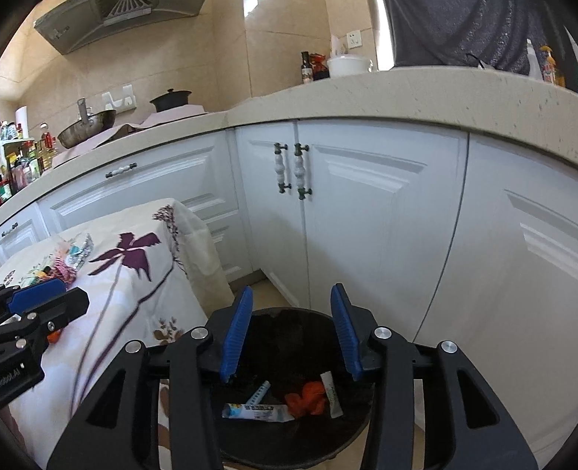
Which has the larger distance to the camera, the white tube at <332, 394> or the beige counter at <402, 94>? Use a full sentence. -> Comparing the white tube at <332, 394> with the beige counter at <402, 94>, the object at greater depth is the white tube.
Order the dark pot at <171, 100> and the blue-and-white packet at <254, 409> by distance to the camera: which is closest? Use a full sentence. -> Of the dark pot at <171, 100> and the blue-and-white packet at <254, 409>, the shallower in depth is the blue-and-white packet.
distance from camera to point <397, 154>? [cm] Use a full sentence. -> By my estimate, point <397, 154> is 26.2 centimetres from the camera.
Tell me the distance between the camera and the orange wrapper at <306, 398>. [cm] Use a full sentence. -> Measured from the camera, the orange wrapper at <306, 398> is 32.2 centimetres away.
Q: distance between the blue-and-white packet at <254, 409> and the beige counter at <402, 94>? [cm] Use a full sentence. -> The estimated distance from the beige counter at <402, 94> to the blue-and-white packet at <254, 409> is 49.3 centimetres.
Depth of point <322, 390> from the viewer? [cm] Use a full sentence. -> From the viewpoint of this photo, point <322, 390> is 32.9 centimetres away.
